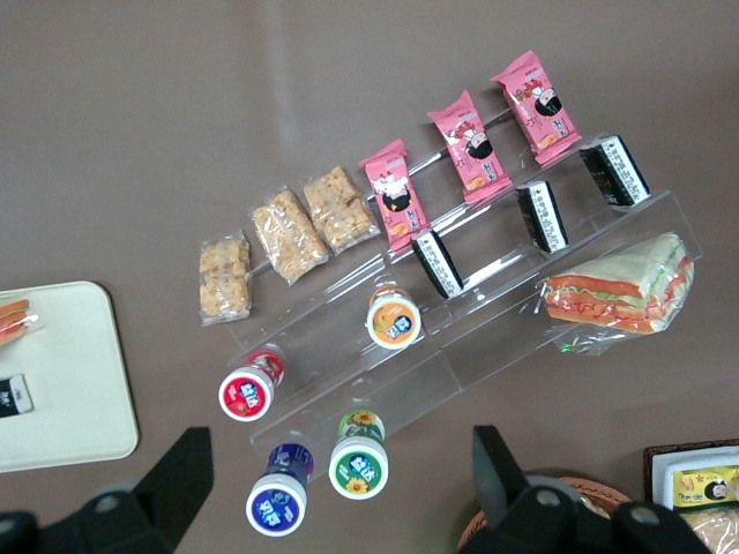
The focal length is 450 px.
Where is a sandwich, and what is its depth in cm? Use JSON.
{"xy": [632, 289], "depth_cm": 36.5}
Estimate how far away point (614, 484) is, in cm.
65.2
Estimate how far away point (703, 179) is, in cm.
59.0
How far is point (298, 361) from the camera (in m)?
0.633
